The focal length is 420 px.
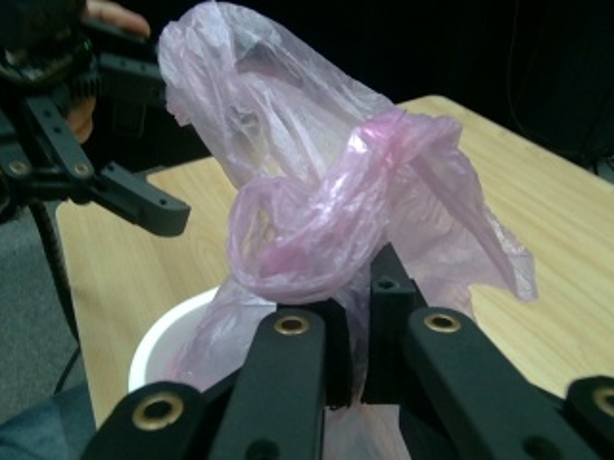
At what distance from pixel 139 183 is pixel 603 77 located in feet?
5.485

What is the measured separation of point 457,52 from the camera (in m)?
1.465

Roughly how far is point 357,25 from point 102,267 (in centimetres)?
115.1

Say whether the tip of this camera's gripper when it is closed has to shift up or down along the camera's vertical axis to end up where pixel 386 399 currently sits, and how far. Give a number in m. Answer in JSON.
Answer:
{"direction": "down", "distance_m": 0.026}

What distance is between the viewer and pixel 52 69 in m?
0.188

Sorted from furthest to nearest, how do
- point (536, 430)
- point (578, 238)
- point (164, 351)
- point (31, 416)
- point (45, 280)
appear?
point (45, 280) > point (578, 238) > point (31, 416) > point (164, 351) > point (536, 430)

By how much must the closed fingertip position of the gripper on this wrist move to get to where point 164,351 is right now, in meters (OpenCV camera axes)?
(-0.066, 0.041, 0.055)

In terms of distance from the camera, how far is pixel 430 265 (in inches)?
4.69

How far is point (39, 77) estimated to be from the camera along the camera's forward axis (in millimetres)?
182

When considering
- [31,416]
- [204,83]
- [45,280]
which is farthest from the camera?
[45,280]

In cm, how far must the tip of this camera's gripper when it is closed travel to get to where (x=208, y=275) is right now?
30.9

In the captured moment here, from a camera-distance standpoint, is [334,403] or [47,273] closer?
[334,403]

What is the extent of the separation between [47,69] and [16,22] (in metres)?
0.021

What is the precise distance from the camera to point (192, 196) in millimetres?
492

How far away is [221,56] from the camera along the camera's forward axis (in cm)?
11.7

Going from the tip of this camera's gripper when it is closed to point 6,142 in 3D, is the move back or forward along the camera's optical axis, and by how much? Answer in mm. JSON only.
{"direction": "forward", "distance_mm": 55}

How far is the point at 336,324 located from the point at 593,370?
336mm

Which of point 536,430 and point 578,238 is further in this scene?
point 578,238

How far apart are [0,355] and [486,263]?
4.338ft

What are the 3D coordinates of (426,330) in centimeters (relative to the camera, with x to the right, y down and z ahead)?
(2.0, 1.7, 6.9)

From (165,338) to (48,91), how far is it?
12.6 cm

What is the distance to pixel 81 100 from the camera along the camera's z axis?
0.213 m

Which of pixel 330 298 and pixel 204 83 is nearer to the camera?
pixel 330 298

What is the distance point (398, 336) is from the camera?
7.9cm

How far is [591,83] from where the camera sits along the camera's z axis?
4.628 feet

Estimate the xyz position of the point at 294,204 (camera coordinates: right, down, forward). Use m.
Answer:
(-0.003, -0.006, 0.091)

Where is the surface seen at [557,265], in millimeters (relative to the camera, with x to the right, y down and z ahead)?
(244, 35, 405)
